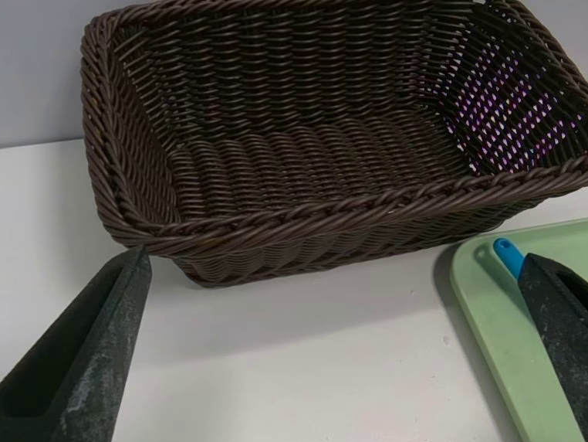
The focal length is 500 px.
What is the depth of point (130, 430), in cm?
28.2
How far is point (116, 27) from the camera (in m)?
0.318
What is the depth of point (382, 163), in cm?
39.0
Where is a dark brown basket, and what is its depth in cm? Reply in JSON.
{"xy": [325, 134], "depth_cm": 40.5}
